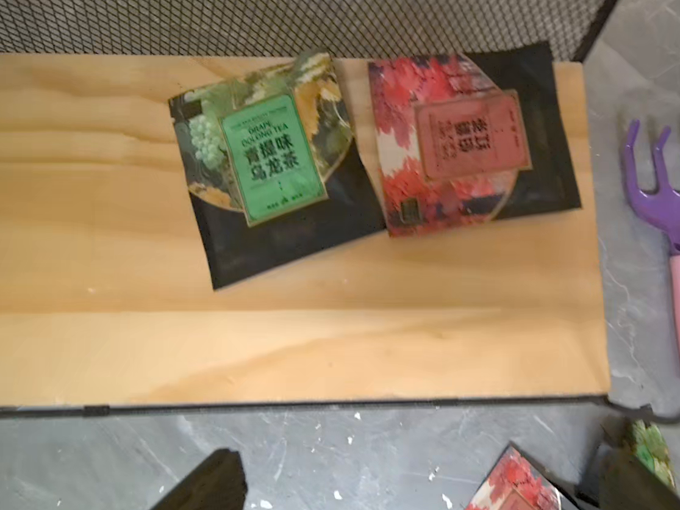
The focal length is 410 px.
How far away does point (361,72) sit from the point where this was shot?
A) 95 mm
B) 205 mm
B
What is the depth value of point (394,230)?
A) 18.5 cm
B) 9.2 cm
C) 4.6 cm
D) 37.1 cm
A
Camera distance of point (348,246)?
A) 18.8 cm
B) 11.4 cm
A
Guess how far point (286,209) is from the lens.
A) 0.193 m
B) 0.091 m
A
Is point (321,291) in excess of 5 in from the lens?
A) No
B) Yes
B
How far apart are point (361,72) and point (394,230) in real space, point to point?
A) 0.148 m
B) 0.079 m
B
